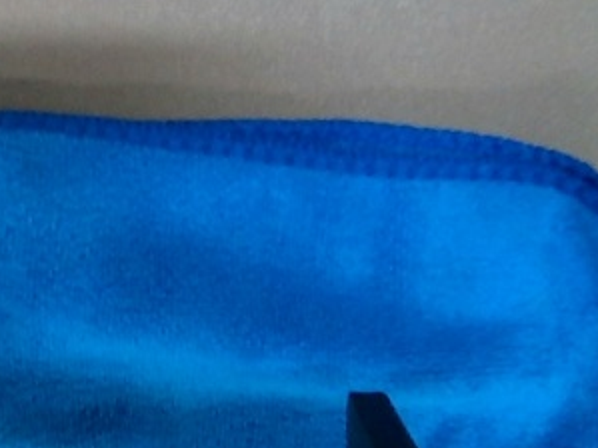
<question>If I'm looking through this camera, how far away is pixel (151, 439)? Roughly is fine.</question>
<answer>Approximately 7 inches.</answer>
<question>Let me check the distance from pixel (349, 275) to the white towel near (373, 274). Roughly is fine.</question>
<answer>I don't see a white towel.</answer>
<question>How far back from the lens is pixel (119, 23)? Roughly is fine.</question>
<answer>Approximately 6 inches.</answer>
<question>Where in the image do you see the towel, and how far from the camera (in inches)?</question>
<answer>(127, 269), 6 inches</answer>
